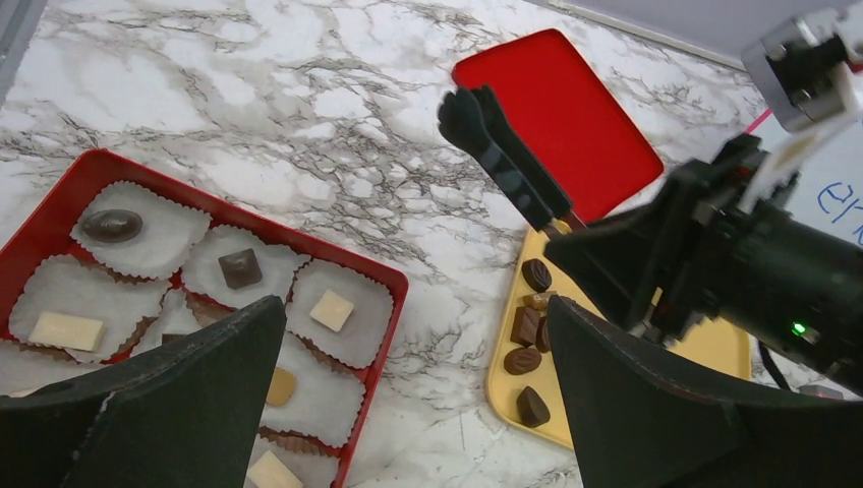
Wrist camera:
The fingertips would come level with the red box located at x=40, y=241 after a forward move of 0.113 meters.
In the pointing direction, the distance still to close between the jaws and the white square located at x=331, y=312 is 0.111 meters.
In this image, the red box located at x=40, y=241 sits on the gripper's left.
